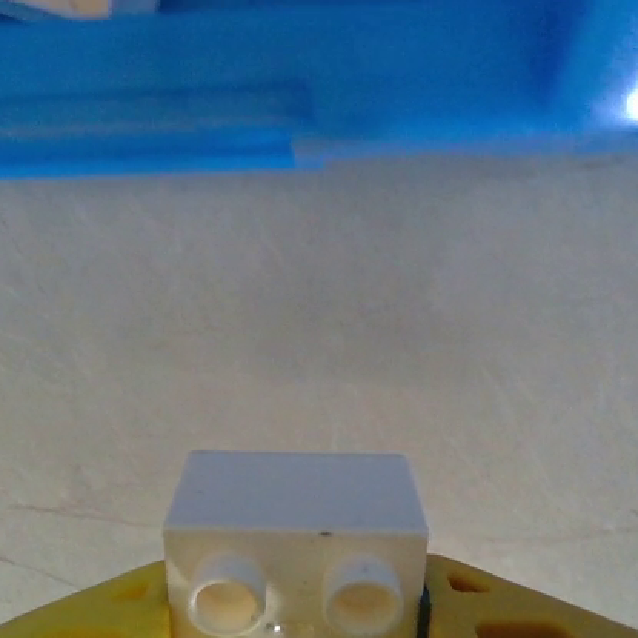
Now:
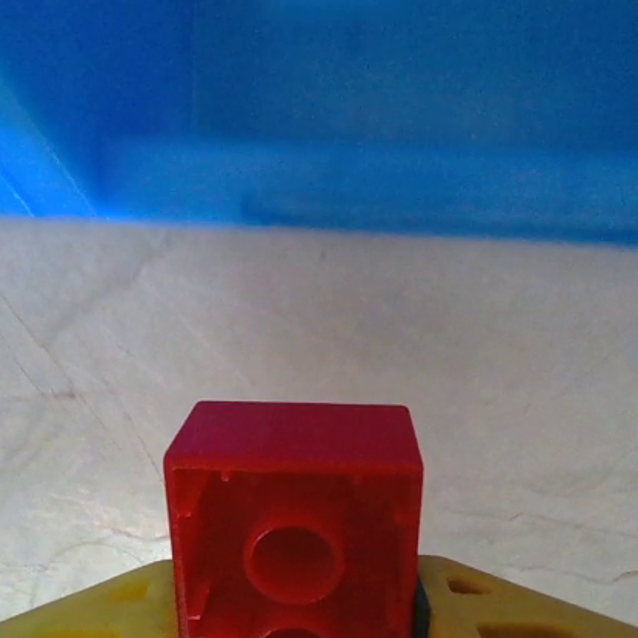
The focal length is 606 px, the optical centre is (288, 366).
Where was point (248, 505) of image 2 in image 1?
moved
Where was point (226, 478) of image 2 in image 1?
moved
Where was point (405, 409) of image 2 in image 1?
on the gripper
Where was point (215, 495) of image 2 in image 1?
moved
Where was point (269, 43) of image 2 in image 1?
out of view
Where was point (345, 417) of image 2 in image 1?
on the gripper
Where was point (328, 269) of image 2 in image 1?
out of view
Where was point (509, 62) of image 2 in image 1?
out of view
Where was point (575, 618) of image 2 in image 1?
on the gripper
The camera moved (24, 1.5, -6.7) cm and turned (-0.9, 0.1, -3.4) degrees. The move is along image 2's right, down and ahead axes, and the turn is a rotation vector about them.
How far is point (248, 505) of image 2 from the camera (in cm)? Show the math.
In image 1: it moved, so can't triangulate
Depth by eye ≈ 7.8 cm
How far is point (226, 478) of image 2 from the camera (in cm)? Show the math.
In image 1: it moved, so can't triangulate
Depth by eye ≈ 7.6 cm
